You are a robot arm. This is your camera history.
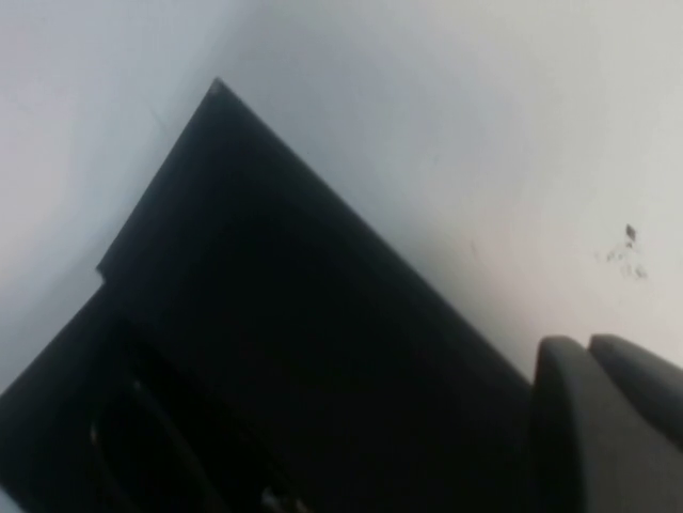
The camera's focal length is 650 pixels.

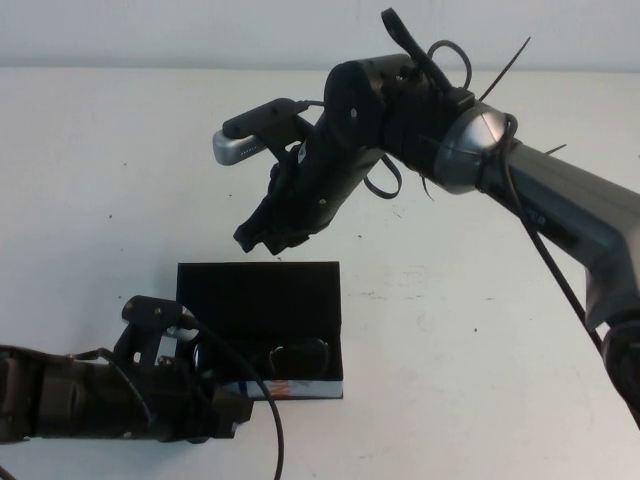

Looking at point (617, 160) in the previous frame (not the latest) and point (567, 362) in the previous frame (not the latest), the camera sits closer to point (567, 362) in the previous frame (not the latest).
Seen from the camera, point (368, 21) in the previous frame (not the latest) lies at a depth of 21 cm.
